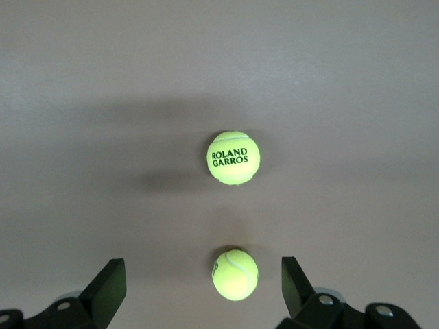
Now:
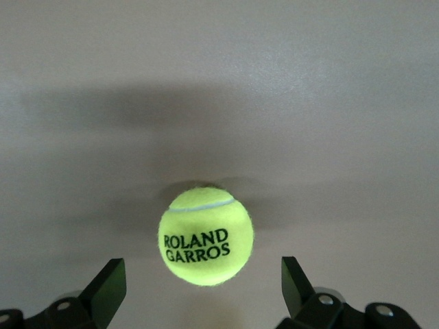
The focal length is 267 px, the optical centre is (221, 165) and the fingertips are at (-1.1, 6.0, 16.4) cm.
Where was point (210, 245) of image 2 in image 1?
[237, 156]
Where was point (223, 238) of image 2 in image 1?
[245, 153]
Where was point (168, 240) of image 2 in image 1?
[214, 154]
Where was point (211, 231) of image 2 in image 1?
[238, 149]
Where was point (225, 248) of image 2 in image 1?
[245, 158]
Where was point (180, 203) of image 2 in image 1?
[220, 137]
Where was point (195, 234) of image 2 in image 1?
[230, 149]
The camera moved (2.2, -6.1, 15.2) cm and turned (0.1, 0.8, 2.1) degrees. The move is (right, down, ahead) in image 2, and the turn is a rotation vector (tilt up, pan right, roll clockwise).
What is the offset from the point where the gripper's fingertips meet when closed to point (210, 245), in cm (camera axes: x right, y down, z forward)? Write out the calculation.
Match in image 1: (237, 156)
Lens distortion: small
With the camera's turn undone = (237, 156) rotated by (-0.1, -0.8, -2.1) degrees = (233, 156)
Shift in y = 156 - 245 = -89 px
Pixels from centre = 156 - 165 = -9 px
Depth = (focal length * move down - pixels from centre * move ahead) / shift = (267 * (-6.1) - (-9) * 15.2) / (-89) = (-1628.7 - (-136.8)) / (-89) = -1491.9 / (-89) = 16.8 cm
Right of the camera = (x - centre x) * depth / focal length = (210 - 221) * 16.8 / 267 = -0.7 cm
Down from the camera = (y - centre y) * depth / focal length = (245 - 165) * 16.8 / 267 = 5.0 cm
From the fingertips = (right, down, depth) - fingertips = (-0.7, 5.0, 16.8) - (-1.1, 6.0, 16.4) = (0.4, -1.0, 0.4) cm
If I closed now, would that point be between the fingertips? yes
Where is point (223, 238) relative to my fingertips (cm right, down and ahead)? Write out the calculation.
Match in image 1: (245, 153)
Lens distortion: small
With the camera's turn undone = (245, 153) rotated by (-0.1, -0.8, -2.1) degrees = (241, 153)
Shift in y = 153 - 238 = -85 px
Pixels from centre = 153 - 165 = -12 px
Depth = (focal length * move down - pixels from centre * move ahead) / shift = (267 * (-6.1) - (-12) * 15.2) / (-85) = (-1628.7 - (-182.4)) / (-85) = -1446.3 / (-85) = 17.0 cm
Right of the camera = (x - centre x) * depth / focal length = (223 - 221) * 17.0 / 267 = 0.1 cm
Down from the camera = (y - centre y) * depth / focal length = (238 - 165) * 17.0 / 267 = 4.6 cm
From the fingertips = (right, down, depth) - fingertips = (0.1, 4.6, 17.0) - (-1.1, 6.0, 16.4) = (1.2, -1.4, 0.6) cm
If I closed now, would that point be between the fingertips? maybe
